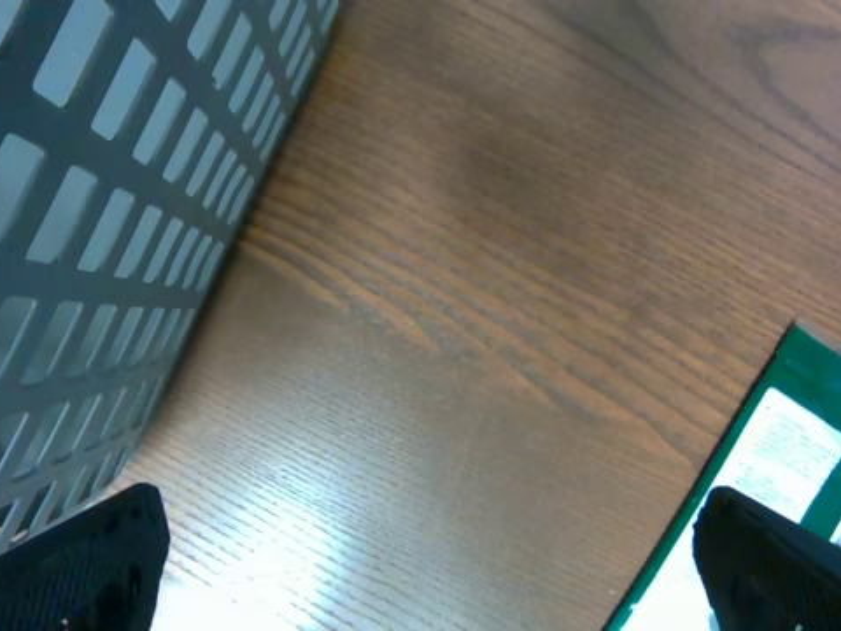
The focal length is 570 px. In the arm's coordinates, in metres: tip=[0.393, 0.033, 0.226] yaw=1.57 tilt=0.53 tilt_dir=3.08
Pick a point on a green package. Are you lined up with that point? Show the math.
Green package: at (840, 449)
Where the gripper would land: (409, 406)
Offset right in the picture: about 0.246 m
Offset up in the picture: about -0.023 m
Picture right, in the arm's axes = (cos(yaw), sin(yaw)) = (cos(1.57), sin(1.57)) = (0.001, 1.000)
Picture up, in the arm's axes = (-sin(yaw), cos(yaw)) = (-1.000, 0.001)
Move = offset right * picture right + offset up * picture up = 0.246 * (0.001, 1.000) + (-0.023) * (-1.000, 0.001) = (0.023, 0.246) m
New position = tip + move = (0.393, 0.033) + (0.023, 0.246) = (0.416, 0.279) m
Distance to move = sqrt(0.023^2 + 0.246^2) = 0.247 m
Lined up (within 0.02 m)? 0.247 >= 0.02, so no
